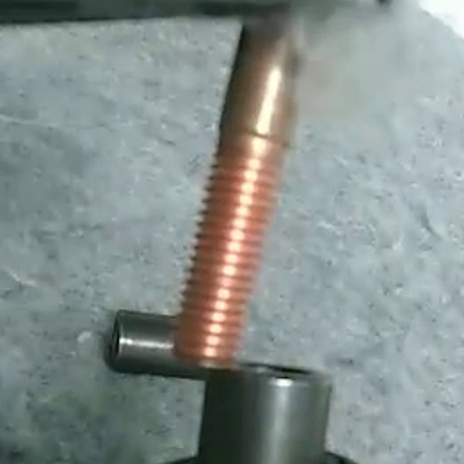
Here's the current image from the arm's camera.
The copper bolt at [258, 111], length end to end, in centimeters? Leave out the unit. 4.8
